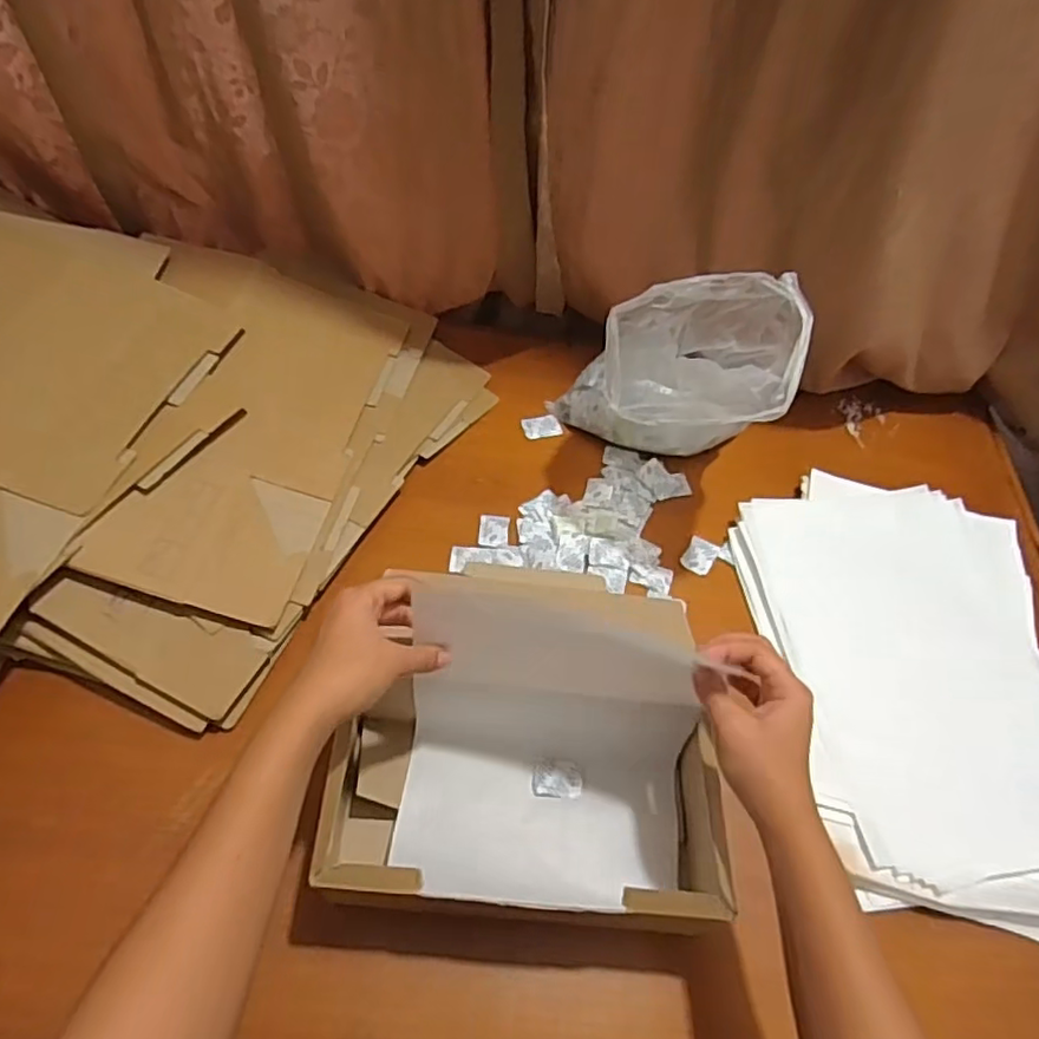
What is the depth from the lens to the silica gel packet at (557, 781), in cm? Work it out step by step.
Edges: (531, 781), (583, 781)
Actual size across the view ≈ 4.1 cm
Apparent size = 583 - 531 = 52 px
Focal length ≈ 710 px
Distance from the camera = focal length * actual size / apparent size = 710 * 4.1 / 52 = 56.0 cm
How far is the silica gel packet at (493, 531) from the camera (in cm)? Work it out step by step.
Edges: (493, 514), (493, 548)
Actual size across the view ≈ 3.3 cm
Apparent size = 548 - 514 = 34 px
Distance from the camera = focal length * actual size / apparent size = 710 * 3.3 / 34 = 68.9 cm
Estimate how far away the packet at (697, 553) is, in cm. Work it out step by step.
Edges: (708, 541), (691, 573)
Actual size across the view ≈ 3.6 cm
Apparent size = sqrt((708 - 691)^2 + (573 - 541)^2) = 36 px
Distance from the camera = focal length * actual size / apparent size = 710 * 3.6 / 36 = 71.0 cm
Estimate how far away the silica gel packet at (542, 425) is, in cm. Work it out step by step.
Edges: (522, 430), (561, 424)
Actual size across the view ≈ 4.4 cm
Apparent size = sqrt((561 - 522)^2 + (430 - 424)^2) = 39 px
Distance from the camera = focal length * actual size / apparent size = 710 * 4.4 / 39 = 80.1 cm
